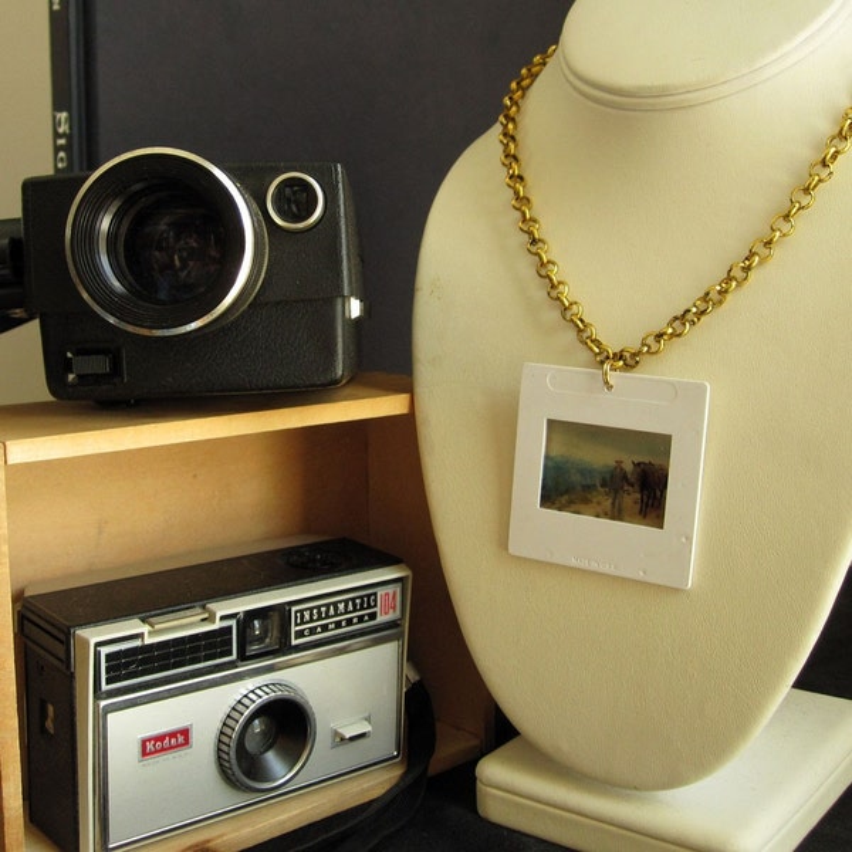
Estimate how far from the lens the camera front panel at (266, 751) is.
Looks like 48.6 cm.
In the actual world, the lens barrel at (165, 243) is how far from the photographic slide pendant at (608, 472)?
~12.7 cm
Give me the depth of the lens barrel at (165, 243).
Close to 46.1 cm.
